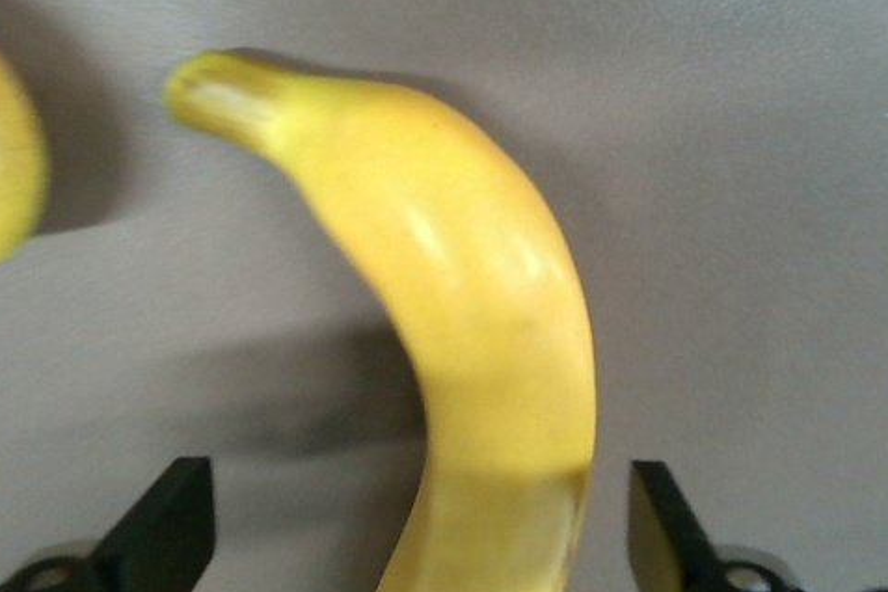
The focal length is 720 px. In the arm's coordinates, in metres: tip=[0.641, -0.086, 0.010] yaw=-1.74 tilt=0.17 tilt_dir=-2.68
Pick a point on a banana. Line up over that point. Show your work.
Banana: pixel (479, 334)
Spot straight below the gripper: (420, 500)
Gap right in the image ≈ 0.012 m
Gap up in the image ≈ 0.047 m
Image right, in the arm's axes = (cos(yaw), sin(yaw)) = (cos(-1.74), sin(-1.74)) = (-0.168, -0.986)
Image up, in the arm's axes = (-sin(yaw), cos(yaw)) = (0.986, -0.168)
Move = gap right * image right + gap up * image up = 0.012 * (-0.168, -0.986) + 0.047 * (0.986, -0.168) = (0.044, -0.020) m
Target = tip + move = (0.641, -0.086) + (0.044, -0.020) = (0.685, -0.106) m
Distance to move = sqrt(0.044^2 + (-0.020)^2) = 0.048 m
Lined up already (within 0.02 m)? 0.048 >= 0.02, so no
